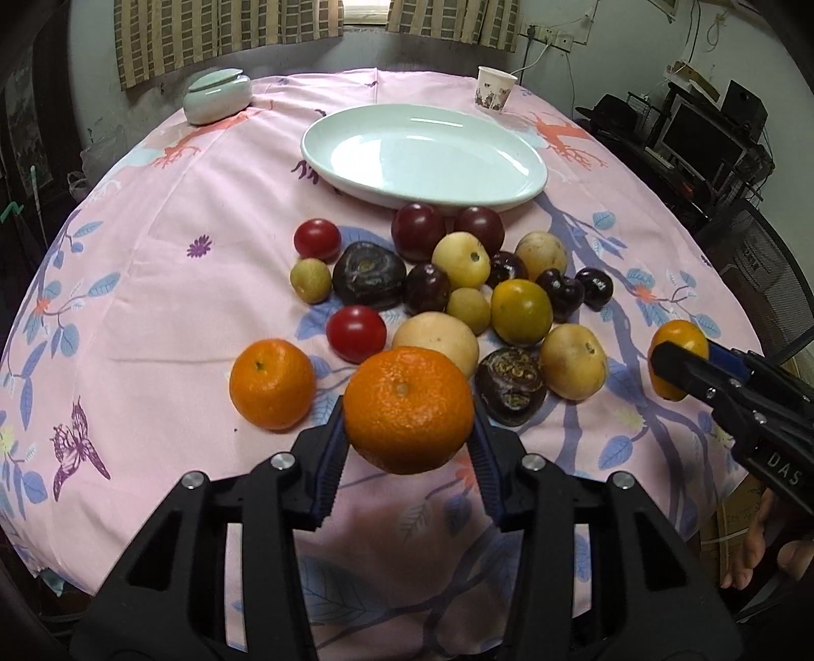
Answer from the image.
Suppose the pale round fruit at (572, 354) gets nudged to the left in the picture; would it end up more centred?
yes
Suppose a depth sensor read the mandarin at (408, 407) as exactly as far away as the paper cup, and the reading for the paper cup was accurate. Was the reading for the mandarin at (408, 407) too low or too high?
too high
Would the pale round fruit at (572, 354) need a longer hook than the paper cup to pull it in to the camera?
no
To stack the pale round fruit at (572, 354) on top of the mandarin at (408, 407), which way across the picture must the pale round fruit at (572, 354) be moved, right or left?
left
Reading the picture upward from its lower edge, which comes last, the paper cup or the pale round fruit at (572, 354)?
the paper cup
